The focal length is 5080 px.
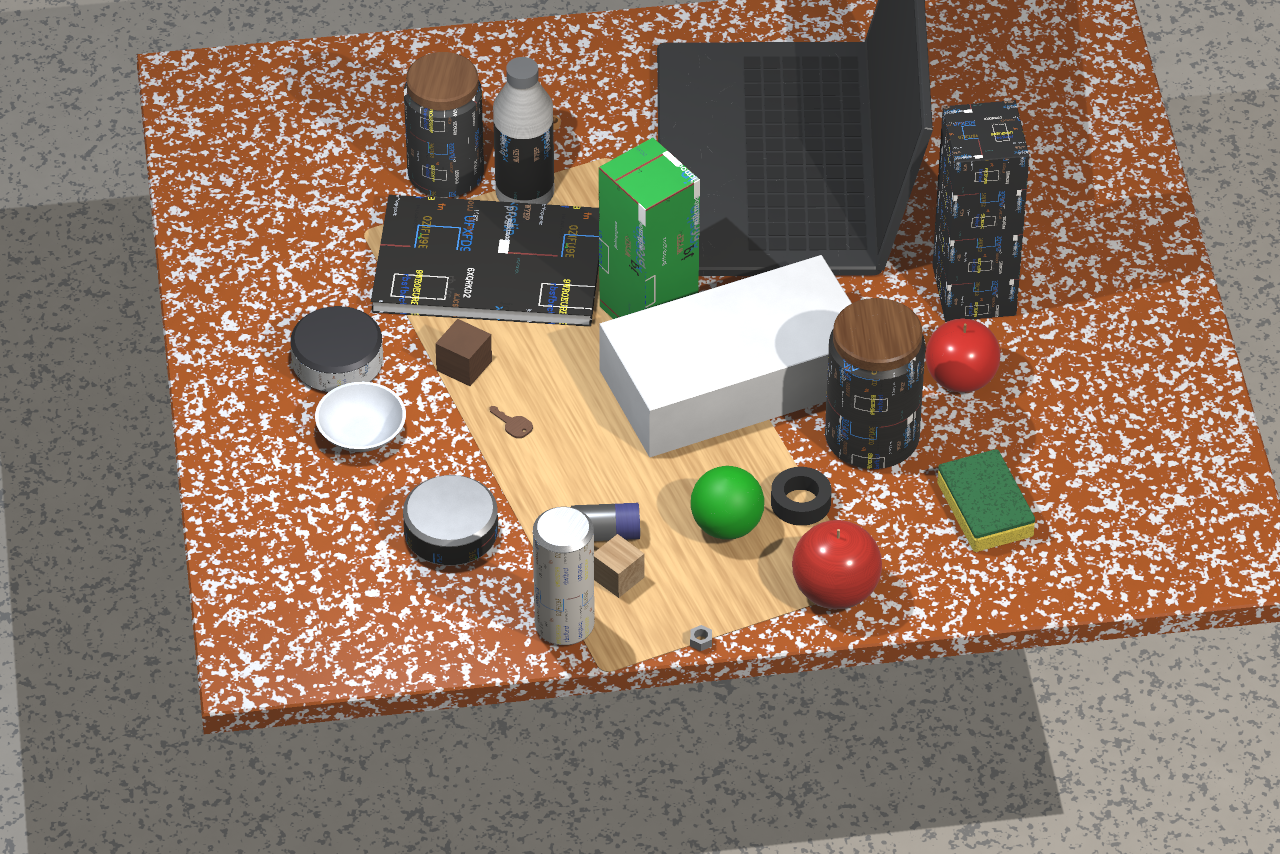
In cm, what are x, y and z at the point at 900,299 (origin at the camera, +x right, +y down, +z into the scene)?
(24.5, -12.0, 478.7)

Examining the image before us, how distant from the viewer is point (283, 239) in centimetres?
483.8

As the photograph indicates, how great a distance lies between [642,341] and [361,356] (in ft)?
0.857

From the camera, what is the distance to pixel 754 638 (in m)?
4.509

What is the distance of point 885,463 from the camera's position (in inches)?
182.37

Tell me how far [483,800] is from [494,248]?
0.767 metres

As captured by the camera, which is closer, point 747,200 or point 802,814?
point 747,200

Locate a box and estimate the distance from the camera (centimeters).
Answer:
(980, 210), 466.0 centimeters

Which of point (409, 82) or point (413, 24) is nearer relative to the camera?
point (409, 82)

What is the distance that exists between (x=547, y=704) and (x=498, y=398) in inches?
30.98

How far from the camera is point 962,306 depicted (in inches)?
187.14

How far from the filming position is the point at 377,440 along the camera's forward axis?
4.661 meters

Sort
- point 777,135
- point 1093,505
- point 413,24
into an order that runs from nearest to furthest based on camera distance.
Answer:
1. point 1093,505
2. point 777,135
3. point 413,24

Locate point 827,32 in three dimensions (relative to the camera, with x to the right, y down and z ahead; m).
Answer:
(0.186, -0.391, 5.030)

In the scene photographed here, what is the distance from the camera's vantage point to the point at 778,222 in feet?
15.866

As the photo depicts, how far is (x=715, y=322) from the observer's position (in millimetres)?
4675

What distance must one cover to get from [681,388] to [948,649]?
34.6 cm

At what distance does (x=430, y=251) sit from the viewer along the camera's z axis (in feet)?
15.764
